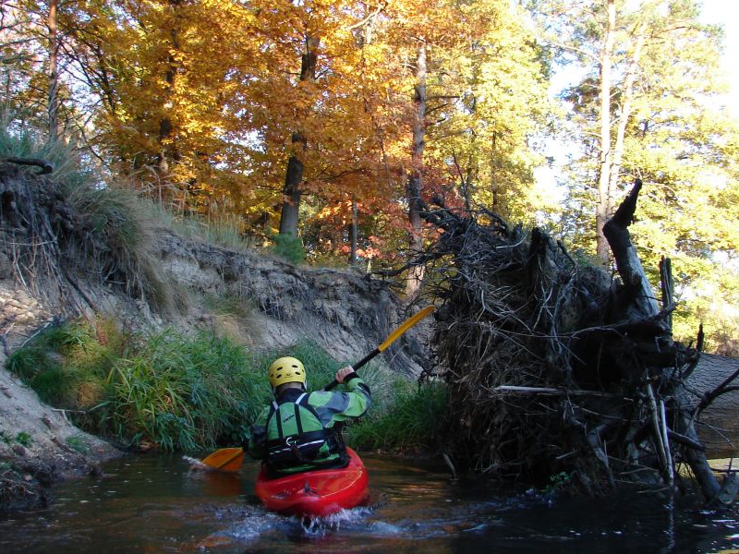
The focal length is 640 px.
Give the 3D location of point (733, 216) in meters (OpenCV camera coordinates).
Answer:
(12.27, -2.04, 22.05)

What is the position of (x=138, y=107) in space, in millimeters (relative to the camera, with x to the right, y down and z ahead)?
(-5631, -4124, 15523)

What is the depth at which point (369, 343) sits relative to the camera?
49.0 ft

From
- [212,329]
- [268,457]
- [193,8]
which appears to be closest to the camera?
[268,457]

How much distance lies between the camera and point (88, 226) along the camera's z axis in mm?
8872

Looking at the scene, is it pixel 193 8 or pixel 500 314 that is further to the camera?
pixel 193 8

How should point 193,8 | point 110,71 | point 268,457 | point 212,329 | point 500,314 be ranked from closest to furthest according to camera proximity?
1. point 268,457
2. point 500,314
3. point 212,329
4. point 193,8
5. point 110,71

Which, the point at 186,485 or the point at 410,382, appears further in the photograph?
the point at 410,382

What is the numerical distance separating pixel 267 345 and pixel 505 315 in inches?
243

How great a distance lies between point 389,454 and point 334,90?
30.6 feet

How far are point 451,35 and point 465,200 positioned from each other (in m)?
13.5

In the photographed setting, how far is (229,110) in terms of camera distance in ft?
47.5

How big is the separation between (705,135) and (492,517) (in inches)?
862

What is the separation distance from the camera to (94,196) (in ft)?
29.7

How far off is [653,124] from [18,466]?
80.3 ft

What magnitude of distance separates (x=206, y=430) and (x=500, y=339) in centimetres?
390

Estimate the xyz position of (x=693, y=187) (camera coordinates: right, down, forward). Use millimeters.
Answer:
(11012, -3033, 22232)

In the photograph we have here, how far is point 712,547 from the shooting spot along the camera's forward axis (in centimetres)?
443

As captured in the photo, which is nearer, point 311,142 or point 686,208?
point 311,142

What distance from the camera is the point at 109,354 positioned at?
25.4 ft

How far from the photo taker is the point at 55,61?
45.6ft

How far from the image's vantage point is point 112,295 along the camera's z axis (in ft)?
30.4

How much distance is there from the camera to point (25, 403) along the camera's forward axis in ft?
21.0
